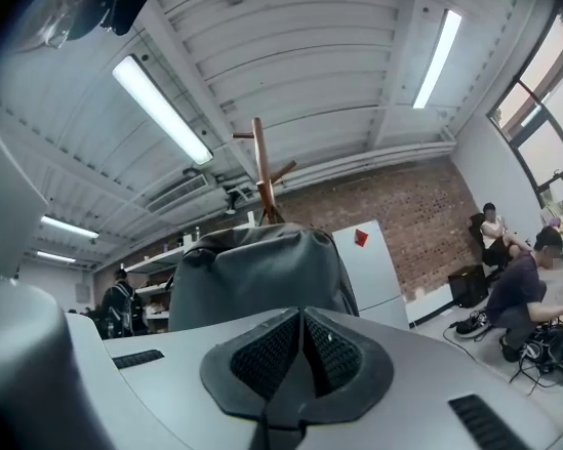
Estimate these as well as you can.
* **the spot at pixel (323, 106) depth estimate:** 1.51 m
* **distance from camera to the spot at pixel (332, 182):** 2.32 m
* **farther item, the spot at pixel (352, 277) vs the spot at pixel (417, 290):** the spot at pixel (417, 290)
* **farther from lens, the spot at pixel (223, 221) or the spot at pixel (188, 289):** the spot at pixel (223, 221)
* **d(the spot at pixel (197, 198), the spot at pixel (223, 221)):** 0.61 m
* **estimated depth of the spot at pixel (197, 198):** 2.15 m
